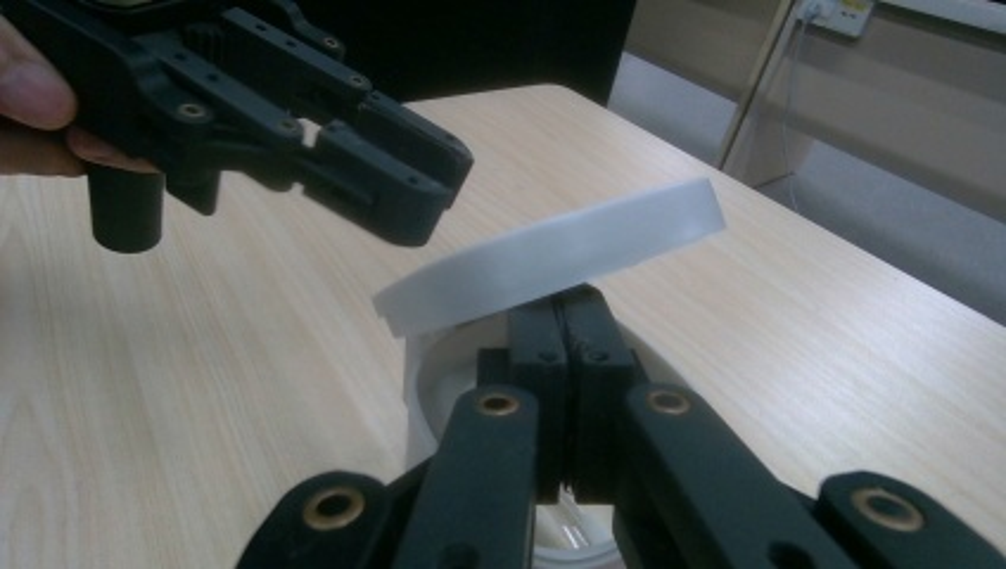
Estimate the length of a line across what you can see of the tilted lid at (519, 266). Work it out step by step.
Physical size ≈ 7.9 cm
Endpoints: (381, 314), (715, 199)
Size in the image = √((715 - 381)² + (314 - 199)²) = 353 px
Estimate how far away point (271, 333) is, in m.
0.276
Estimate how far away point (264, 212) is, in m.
0.357
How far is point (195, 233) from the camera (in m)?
0.331
